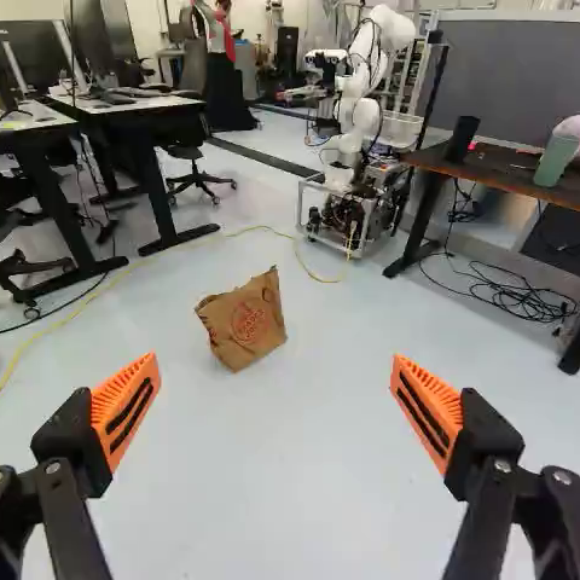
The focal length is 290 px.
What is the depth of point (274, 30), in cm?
595.1
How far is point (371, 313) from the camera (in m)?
1.441
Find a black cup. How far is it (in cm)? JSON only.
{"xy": [464, 140], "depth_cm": 118.5}
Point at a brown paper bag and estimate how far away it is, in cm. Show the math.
Pixel: (245, 319)
Edges: (209, 339), (281, 307)
Span in the image = sqrt((281 - 209)**2 + (339 - 307)**2) = 79 px
Actual span ~ 33.0 cm
Depth = focal length * actual span / span in the image = 290 * 33.0 / 79 = 121.1 cm
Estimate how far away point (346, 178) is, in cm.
156.7
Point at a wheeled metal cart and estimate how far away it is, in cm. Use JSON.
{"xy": [342, 219], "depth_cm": 178.0}
